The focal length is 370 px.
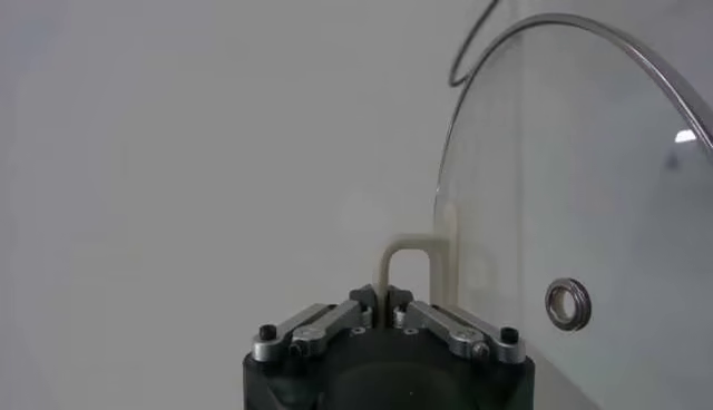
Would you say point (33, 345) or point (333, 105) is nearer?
point (333, 105)

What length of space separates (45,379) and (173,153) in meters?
0.44

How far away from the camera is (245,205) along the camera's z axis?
572 mm

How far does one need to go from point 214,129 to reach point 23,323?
17.92 inches

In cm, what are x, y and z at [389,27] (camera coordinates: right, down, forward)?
(4.7, -27.3, 55.5)

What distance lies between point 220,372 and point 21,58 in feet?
1.90

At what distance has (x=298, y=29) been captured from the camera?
55.0cm

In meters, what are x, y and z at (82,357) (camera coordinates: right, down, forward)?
(-0.456, 0.249, 0.601)

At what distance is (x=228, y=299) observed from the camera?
1.915 feet

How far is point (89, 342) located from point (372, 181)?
53.6 centimetres

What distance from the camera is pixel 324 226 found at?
574mm

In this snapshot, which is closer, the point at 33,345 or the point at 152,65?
the point at 152,65

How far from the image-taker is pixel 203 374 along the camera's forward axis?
1.950 feet

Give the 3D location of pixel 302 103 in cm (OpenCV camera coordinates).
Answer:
(-8.5, -15.7, 55.7)

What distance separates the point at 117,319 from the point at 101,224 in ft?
0.51

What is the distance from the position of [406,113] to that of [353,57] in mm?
116

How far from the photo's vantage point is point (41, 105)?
565mm

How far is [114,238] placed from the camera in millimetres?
582

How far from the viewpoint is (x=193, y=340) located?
59.1 cm

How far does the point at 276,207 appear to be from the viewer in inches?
22.52
